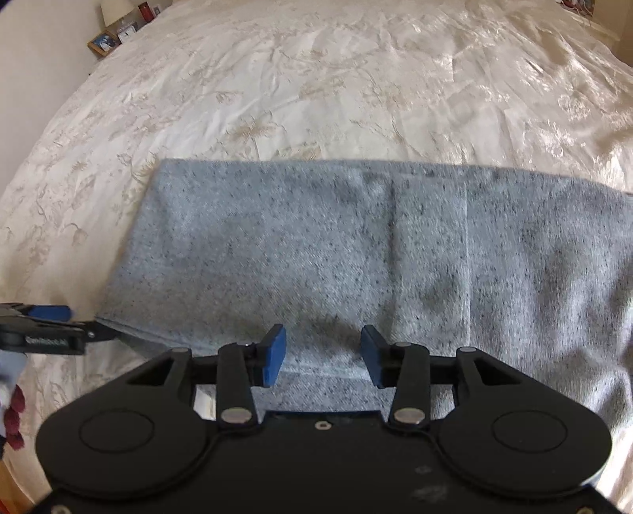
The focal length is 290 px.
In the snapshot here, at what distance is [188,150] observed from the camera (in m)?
0.262

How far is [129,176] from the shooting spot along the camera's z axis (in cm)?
26.4

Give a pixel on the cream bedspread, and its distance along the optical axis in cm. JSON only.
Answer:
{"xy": [316, 78], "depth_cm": 28.2}

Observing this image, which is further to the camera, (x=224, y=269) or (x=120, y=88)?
(x=120, y=88)

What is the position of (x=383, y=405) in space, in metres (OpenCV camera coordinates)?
(0.031, 0.072, 0.136)

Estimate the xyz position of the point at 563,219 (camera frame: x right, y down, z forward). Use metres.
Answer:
(0.171, -0.031, 0.155)

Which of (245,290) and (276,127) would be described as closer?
(245,290)

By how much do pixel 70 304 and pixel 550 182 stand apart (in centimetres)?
43.2

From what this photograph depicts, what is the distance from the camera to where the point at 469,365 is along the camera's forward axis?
7.7cm

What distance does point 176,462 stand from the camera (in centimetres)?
4.0

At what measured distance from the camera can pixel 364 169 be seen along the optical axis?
20.7 centimetres

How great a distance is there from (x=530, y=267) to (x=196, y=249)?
229 millimetres

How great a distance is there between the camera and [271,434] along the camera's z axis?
0.052 metres

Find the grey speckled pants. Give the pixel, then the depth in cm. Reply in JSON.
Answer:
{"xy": [347, 253], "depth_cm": 17.9}

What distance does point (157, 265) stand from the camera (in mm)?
202

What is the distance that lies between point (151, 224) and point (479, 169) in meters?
0.268

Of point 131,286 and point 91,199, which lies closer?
point 131,286

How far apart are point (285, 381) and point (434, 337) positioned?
85 mm

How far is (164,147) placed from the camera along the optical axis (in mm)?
273
